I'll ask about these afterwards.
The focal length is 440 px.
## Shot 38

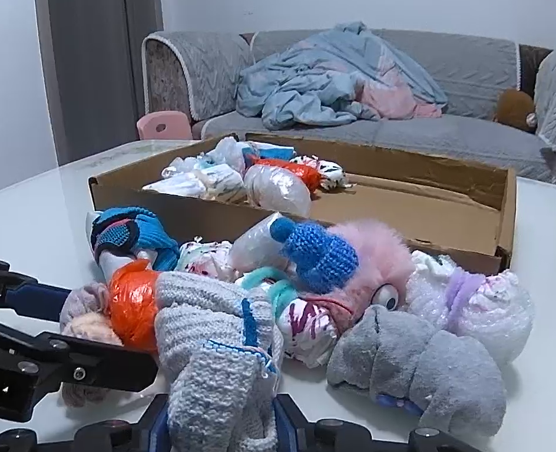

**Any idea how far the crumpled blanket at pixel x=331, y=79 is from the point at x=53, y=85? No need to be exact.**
39 inches

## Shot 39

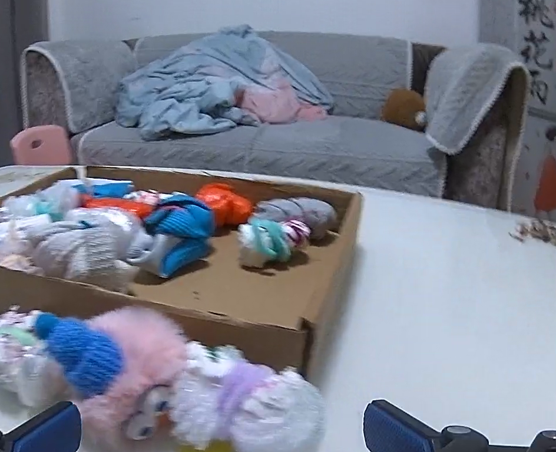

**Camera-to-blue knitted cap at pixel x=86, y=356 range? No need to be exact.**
6 inches

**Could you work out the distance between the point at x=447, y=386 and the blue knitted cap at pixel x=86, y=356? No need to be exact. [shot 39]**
7 inches

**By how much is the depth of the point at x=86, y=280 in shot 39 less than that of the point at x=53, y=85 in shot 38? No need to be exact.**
47 inches

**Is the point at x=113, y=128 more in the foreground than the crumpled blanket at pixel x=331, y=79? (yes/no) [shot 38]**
no

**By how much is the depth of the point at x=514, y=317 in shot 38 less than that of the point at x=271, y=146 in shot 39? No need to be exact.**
42 inches

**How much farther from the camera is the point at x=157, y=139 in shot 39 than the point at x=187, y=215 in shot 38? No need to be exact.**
39 inches

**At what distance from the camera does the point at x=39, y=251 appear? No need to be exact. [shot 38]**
13 inches

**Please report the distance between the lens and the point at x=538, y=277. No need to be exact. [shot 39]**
14 inches

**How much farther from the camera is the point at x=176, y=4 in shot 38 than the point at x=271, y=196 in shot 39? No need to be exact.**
62 inches

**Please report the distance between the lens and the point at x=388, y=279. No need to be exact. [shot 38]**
7 inches

